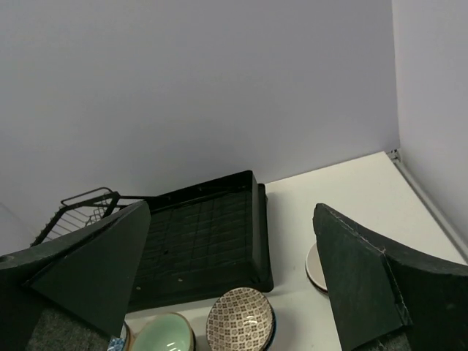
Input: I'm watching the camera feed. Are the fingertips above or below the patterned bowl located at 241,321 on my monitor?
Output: above
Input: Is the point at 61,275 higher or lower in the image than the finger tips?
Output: lower
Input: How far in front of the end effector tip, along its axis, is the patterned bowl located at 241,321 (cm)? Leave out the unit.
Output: 4
